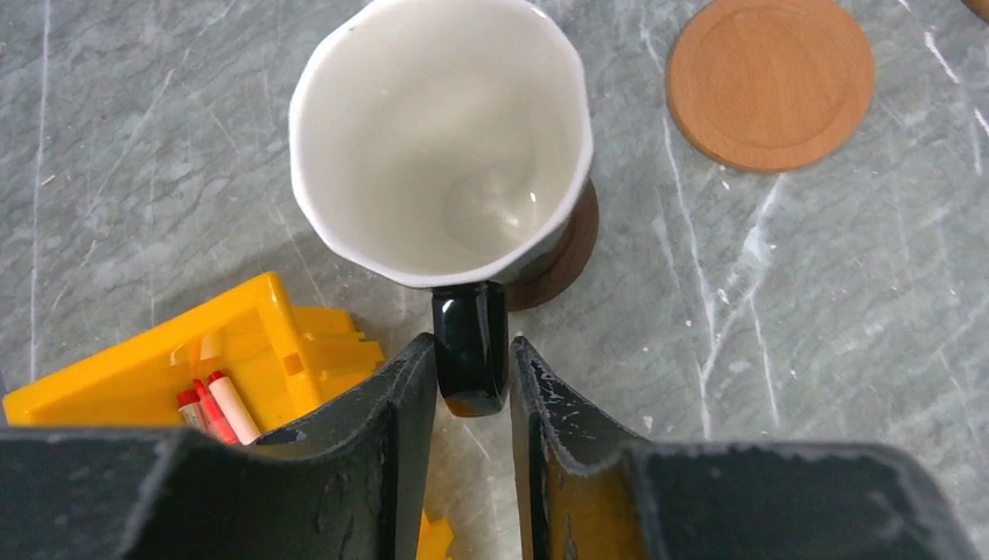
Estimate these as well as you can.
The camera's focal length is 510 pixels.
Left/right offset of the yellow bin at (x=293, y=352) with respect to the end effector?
It comes to 6 cm left.
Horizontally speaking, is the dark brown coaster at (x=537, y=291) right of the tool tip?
yes
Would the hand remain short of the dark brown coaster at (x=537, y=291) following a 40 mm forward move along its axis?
yes
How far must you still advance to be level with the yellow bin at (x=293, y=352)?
Around 1 cm forward.
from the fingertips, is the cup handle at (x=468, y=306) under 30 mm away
yes
